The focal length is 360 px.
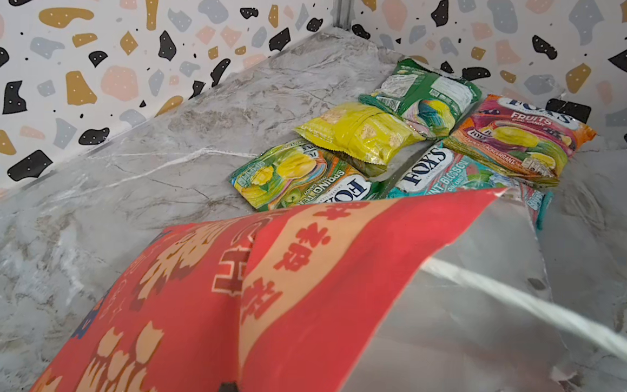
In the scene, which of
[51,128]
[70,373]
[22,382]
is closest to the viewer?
[70,373]

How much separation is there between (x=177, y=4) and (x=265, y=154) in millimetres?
274

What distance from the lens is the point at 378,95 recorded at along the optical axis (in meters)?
0.567

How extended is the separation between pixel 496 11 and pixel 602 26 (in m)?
0.133

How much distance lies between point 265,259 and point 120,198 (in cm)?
39.1

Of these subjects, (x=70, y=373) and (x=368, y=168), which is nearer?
(x=70, y=373)

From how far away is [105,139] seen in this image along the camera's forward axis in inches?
21.14

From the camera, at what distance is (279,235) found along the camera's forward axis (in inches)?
5.07

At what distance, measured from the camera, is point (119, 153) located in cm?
48.8

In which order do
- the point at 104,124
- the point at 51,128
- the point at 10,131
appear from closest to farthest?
the point at 10,131 < the point at 51,128 < the point at 104,124

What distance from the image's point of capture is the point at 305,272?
0.111m

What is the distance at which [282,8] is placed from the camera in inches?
27.25

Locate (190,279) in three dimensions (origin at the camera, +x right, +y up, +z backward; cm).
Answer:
(-5.4, -3.4, -15.1)

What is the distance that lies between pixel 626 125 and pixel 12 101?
2.796 feet

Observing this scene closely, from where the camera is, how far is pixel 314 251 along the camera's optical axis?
117mm

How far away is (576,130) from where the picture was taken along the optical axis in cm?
56.8

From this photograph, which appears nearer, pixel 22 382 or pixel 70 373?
pixel 70 373

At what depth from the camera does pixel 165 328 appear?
0.456 feet

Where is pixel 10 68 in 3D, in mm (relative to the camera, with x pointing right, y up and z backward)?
(-382, 152, -398)

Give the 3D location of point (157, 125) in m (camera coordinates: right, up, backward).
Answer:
(-0.245, 0.103, -0.535)

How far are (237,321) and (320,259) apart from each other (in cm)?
3.5

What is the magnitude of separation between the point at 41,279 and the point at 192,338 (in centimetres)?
34.0

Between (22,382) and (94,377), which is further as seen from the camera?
(22,382)
